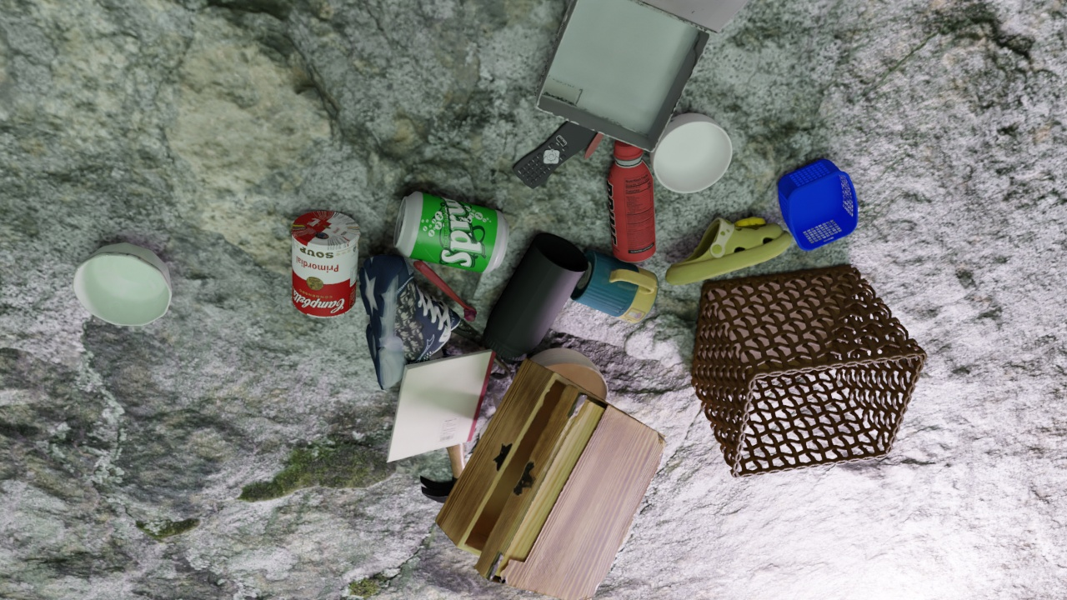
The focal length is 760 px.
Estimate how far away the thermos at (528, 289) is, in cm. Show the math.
Opposite edges: (567, 240), (499, 357)
Actual size across the view ≈ 19.7 cm
Size in the image = √((567 - 499)² + (357 - 240)²) = 135 px
Depth = focal length × actual size / size in the image = 760 × 19.7 / 135 = 110.9 cm
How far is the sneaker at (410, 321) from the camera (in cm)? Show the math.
Opposite edges: (364, 260), (445, 344)
Actual size across the view ≈ 16.5 cm
Size in the image = √((445 - 364)² + (344 - 260)²) = 117 px
Depth = focal length × actual size / size in the image = 760 × 16.5 / 117 = 107.2 cm
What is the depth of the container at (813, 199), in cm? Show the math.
Opposite edges: (803, 166), (835, 240)
Actual size across the view ≈ 11.5 cm
Size in the image = √((835 - 803)² + (240 - 166)²) = 81 px
Depth = focal length × actual size / size in the image = 760 × 11.5 / 81 = 107.9 cm
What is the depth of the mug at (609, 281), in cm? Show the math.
Opposite edges: (582, 277), (653, 304)
Actual size across the view ≈ 11.0 cm
Size in the image = √((653 - 582)² + (304 - 277)²) = 76 px
Depth = focal length × actual size / size in the image = 760 × 11.0 / 76 = 110.0 cm
